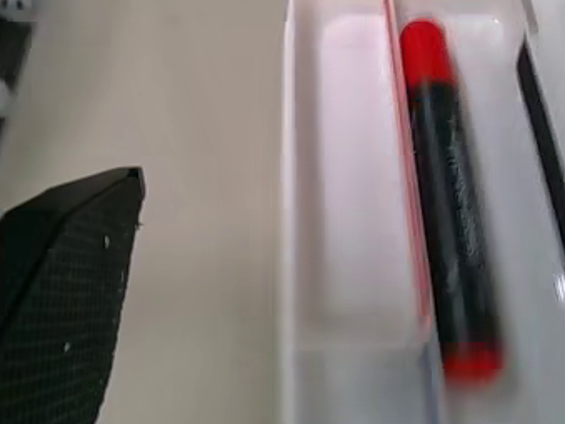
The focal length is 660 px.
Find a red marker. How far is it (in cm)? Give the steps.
Location: (464, 291)
Endpoints: (422, 206), (475, 197)
Apparent span = √((475 - 422)² + (206 - 197)²) = 54 px
Real span ≈ 1.6 cm
Depth = focal length · real span / apparent span = 660 · 1.6 / 54 = 19.6 cm
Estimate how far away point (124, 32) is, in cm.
26.0
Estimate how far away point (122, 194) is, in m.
0.09
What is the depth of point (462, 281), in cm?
18.7
